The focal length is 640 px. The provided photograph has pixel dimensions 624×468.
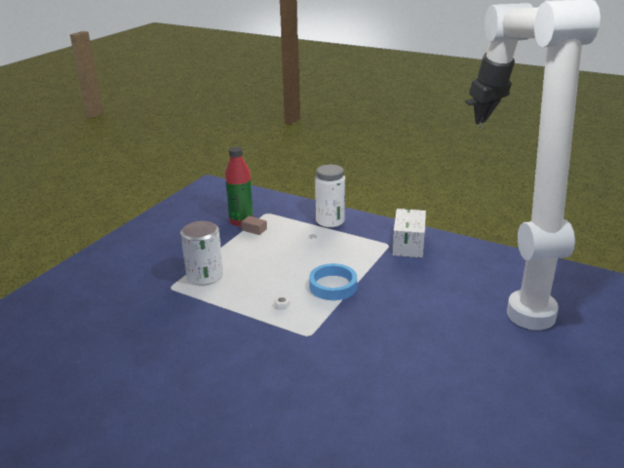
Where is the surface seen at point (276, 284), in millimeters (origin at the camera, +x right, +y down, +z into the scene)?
(-71, 100, 1270)

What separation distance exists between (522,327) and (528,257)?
5.59 inches

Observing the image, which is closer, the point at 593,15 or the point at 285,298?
the point at 593,15

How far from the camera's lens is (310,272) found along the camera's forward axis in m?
1.261

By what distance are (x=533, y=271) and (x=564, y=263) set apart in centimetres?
26.3

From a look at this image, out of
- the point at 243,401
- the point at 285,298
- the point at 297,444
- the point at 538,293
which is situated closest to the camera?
the point at 297,444

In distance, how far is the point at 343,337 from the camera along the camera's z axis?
44.20 inches

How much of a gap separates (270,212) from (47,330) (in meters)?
0.584

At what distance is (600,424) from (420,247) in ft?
1.667

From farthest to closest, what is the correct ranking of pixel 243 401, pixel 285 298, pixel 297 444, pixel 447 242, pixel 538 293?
pixel 447 242 > pixel 285 298 > pixel 538 293 > pixel 243 401 > pixel 297 444

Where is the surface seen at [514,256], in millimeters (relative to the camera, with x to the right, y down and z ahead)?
(426, 48, 1342)

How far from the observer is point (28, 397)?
1010 mm

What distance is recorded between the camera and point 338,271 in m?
1.285

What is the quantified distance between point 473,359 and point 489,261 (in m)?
0.317

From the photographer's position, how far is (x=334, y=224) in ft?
4.776

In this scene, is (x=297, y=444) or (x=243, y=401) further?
(x=243, y=401)

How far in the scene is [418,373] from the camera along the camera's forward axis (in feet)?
3.411

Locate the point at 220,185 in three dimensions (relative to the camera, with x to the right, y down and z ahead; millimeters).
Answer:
(-239, -126, 1670)

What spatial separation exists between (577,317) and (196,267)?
720 millimetres

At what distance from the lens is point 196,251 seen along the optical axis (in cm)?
122.8

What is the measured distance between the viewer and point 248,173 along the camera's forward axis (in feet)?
4.694

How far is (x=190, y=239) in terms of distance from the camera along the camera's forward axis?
121.8 centimetres
